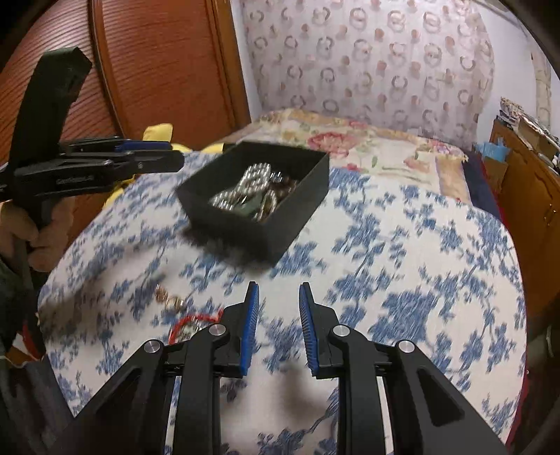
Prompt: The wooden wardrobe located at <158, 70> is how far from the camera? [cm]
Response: around 65.2 cm

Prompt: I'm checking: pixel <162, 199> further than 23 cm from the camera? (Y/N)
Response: Y

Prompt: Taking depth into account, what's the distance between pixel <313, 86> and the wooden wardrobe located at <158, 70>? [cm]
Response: around 147.9 cm

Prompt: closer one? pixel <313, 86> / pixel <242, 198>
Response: pixel <242, 198>

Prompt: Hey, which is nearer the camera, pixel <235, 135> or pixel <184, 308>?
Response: pixel <184, 308>

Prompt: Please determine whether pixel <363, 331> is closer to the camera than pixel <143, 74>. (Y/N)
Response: Y

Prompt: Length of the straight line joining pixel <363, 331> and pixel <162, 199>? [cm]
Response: around 33.4 cm

